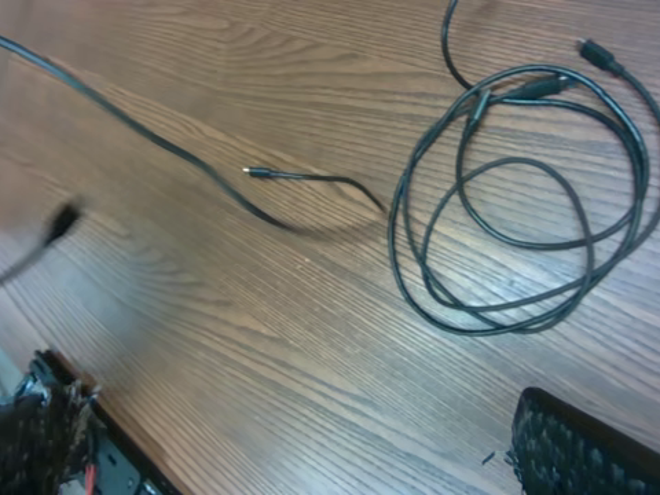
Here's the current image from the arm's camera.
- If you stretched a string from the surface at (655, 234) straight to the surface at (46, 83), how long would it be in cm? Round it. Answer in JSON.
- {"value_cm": 81}
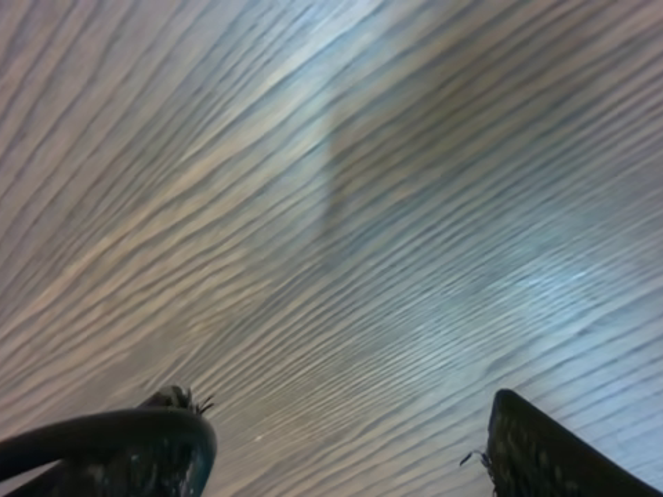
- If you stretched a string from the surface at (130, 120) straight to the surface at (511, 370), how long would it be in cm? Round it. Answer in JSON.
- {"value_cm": 21}
